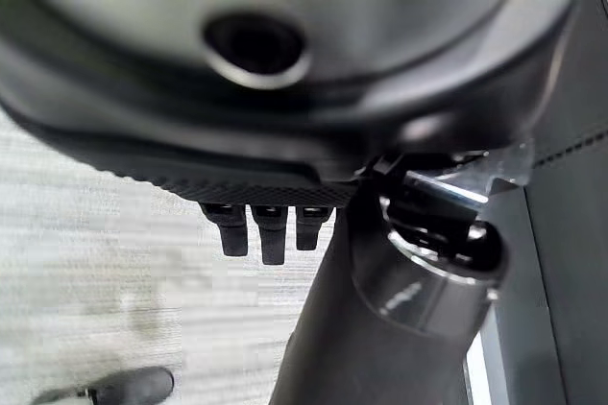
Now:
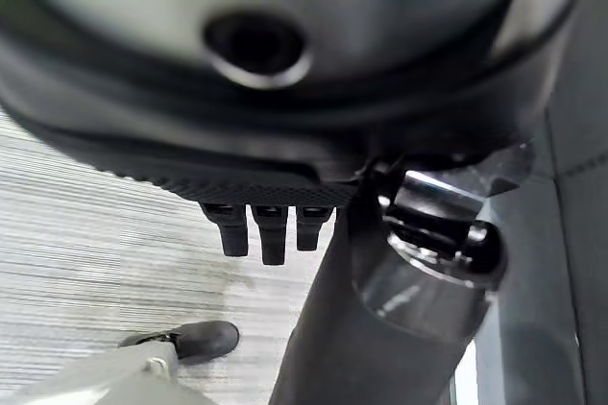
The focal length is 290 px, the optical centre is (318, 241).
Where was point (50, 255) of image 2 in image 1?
[89, 292]
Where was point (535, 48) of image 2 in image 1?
on the gripper
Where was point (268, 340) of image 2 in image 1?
hidden
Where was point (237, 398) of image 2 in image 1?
hidden
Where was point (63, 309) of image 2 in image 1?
[112, 342]
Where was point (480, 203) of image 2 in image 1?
on the gripper
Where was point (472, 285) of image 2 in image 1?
on the gripper
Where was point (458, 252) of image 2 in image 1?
on the gripper
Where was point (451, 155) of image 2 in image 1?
on the gripper
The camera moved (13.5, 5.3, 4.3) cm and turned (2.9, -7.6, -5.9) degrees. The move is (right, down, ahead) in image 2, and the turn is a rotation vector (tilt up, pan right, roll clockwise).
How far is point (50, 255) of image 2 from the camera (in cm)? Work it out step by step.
Match in image 1: (89, 292)
Lens distortion: small
With the camera's turn undone = (89, 292) rotated by (-2.9, 7.6, 5.9) degrees = (140, 282)
Disparity in x = 140 - 50 = 90 px
Pixels from centre = 140 - 318 = -178 px
Depth = (focal length * move right - pixels from centre * move ahead) / disparity = (290 * 13.5 - (-178) * 4.3) / 90 = (3915 - (-765.4)) / 90 = 4680.4 / 90 = 52.0 cm
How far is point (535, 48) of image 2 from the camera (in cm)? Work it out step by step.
Match in image 1: it moves with the camera, so can't triangulate
Depth by eye ≈ 4.6 cm
